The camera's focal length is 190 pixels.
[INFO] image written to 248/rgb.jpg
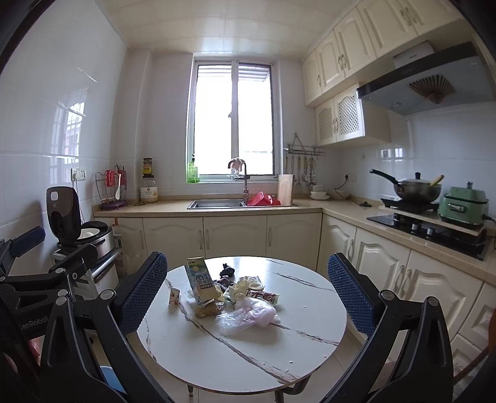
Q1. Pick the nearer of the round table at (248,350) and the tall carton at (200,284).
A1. round table

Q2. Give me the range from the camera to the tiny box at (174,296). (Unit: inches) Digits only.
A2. 17.5

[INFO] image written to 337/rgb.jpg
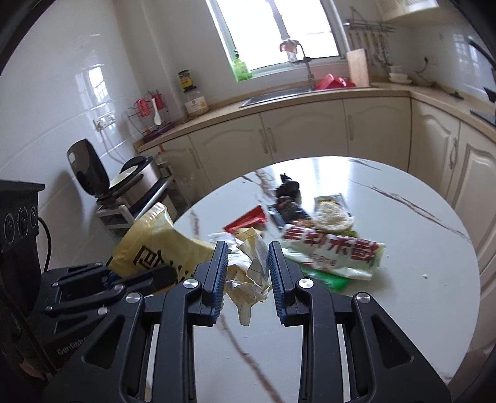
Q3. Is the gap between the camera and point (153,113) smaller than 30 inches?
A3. No

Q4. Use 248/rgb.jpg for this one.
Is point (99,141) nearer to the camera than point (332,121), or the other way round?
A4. point (99,141)

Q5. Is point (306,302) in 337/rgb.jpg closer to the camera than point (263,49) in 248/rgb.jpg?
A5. Yes

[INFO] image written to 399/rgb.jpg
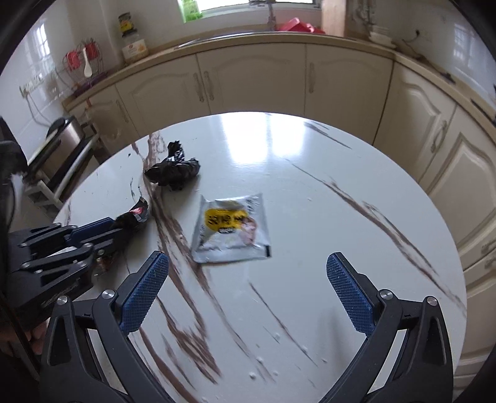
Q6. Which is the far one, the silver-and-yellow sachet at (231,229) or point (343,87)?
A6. point (343,87)

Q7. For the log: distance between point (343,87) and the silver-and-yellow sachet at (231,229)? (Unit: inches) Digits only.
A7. 33.1

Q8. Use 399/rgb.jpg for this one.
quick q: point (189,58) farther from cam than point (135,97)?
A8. No

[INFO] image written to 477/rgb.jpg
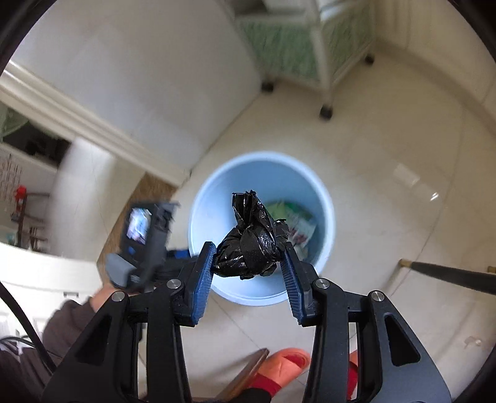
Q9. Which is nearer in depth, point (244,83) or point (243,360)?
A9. point (243,360)

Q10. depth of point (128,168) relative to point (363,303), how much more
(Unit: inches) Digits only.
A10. 33.8

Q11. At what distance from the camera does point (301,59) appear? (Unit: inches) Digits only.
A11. 17.3

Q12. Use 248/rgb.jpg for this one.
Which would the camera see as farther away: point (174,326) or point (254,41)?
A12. point (254,41)

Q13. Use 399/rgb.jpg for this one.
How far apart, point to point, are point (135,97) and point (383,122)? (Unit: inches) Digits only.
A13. 48.8

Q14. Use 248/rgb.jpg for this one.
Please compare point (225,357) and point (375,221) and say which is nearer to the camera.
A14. point (225,357)

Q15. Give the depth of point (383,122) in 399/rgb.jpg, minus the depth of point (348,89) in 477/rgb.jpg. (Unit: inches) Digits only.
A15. 5.9

